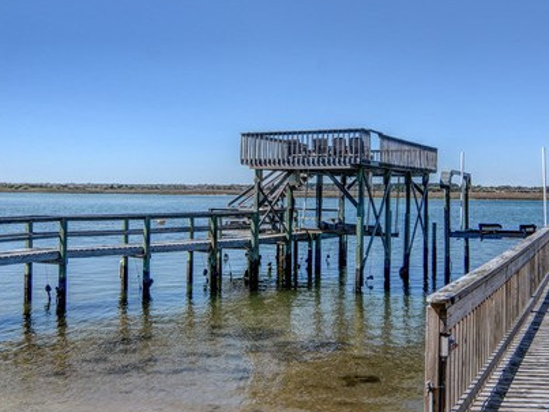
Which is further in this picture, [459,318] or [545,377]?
[545,377]

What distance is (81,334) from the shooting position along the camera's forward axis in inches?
595

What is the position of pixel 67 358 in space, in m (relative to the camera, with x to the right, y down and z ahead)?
(-3.87, 2.86, 12.89)

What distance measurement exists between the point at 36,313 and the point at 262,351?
25.1ft

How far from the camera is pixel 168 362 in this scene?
12.4 meters

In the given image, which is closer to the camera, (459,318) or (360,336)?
(459,318)

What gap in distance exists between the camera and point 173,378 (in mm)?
11198

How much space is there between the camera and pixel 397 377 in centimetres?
1093

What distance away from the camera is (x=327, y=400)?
972 centimetres

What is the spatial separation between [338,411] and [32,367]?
19.7 feet

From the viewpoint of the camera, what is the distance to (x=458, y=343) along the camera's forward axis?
15.9ft

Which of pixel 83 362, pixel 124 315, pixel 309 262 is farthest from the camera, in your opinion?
pixel 309 262

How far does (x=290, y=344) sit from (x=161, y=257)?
23091 millimetres

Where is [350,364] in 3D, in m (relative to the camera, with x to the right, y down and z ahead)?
(1.40, 2.88, 11.91)

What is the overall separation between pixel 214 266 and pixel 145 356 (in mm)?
8036

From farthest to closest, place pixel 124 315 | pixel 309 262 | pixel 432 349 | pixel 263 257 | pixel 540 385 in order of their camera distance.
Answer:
pixel 263 257, pixel 309 262, pixel 124 315, pixel 540 385, pixel 432 349

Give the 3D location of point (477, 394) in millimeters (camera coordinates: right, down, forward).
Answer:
(1743, 1617, 5523)

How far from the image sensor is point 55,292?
22324 millimetres

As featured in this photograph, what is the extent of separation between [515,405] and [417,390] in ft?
15.4

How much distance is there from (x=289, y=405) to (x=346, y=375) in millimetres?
1921

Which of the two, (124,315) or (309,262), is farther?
(309,262)

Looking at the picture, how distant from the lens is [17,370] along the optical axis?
39.5 feet

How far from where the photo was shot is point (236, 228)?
24.2m
